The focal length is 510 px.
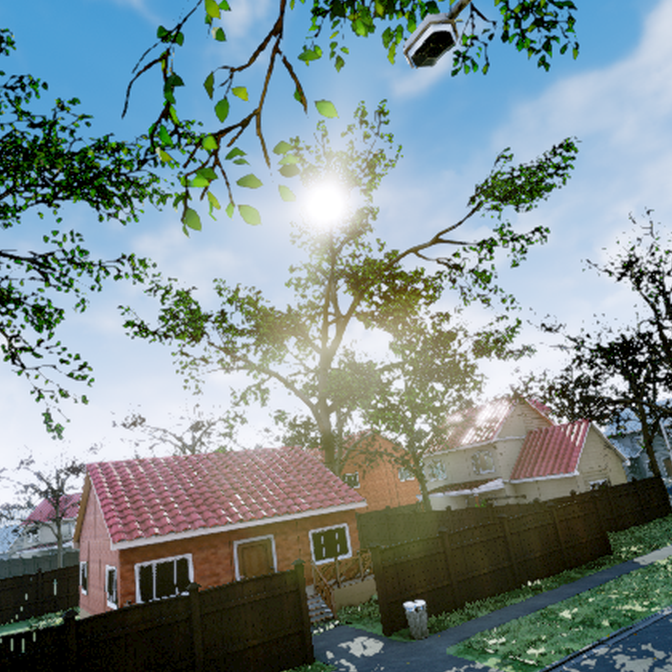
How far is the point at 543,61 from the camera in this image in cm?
888

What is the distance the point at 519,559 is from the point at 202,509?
12.1 m

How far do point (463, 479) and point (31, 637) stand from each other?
33882mm

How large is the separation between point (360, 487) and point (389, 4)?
46483 millimetres

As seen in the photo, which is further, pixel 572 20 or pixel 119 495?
pixel 119 495

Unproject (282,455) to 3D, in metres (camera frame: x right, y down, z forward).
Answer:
(-2.79, 6.24, 26.47)

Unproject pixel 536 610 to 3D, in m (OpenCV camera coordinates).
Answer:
(6.16, 8.45, 15.54)

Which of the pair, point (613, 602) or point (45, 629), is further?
point (613, 602)

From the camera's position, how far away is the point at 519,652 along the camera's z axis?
12.4m

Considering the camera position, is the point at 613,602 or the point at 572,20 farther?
the point at 613,602

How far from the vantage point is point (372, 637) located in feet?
49.5

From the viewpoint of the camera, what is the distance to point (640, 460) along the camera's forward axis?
2515 inches

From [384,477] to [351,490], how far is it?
28725 mm

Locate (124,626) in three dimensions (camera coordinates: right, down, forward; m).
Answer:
(-4.88, 6.70, 11.64)

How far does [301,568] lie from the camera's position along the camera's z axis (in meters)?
14.3

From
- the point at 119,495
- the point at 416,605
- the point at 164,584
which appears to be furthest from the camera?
the point at 119,495

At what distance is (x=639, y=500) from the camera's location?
29.5 meters

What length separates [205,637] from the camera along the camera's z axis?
12458mm

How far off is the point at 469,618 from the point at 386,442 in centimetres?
3688

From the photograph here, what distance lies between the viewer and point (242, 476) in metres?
23.2

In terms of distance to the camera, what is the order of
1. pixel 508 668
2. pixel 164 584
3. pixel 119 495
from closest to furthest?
1. pixel 508 668
2. pixel 164 584
3. pixel 119 495

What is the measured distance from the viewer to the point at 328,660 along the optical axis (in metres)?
13.7

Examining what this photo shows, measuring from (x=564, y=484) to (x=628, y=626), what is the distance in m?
22.2
